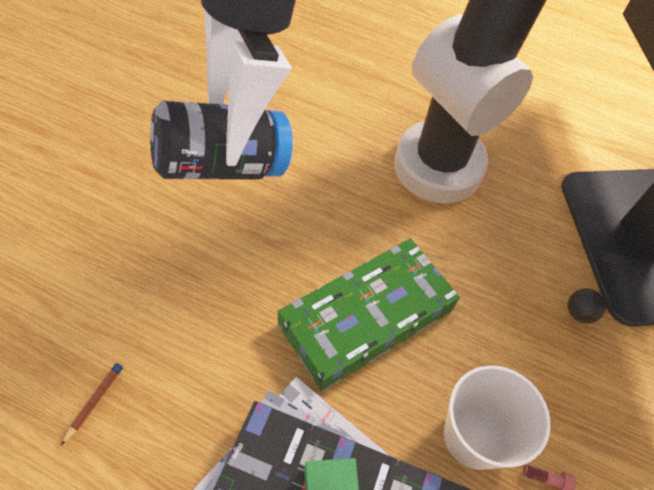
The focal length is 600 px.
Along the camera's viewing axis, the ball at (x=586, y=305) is 656 mm out.
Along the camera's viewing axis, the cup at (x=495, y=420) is 615 mm out.
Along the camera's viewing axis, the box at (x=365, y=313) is 631 mm out.
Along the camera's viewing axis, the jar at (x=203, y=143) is 461 mm out.
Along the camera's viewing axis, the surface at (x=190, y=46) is 879 mm out.
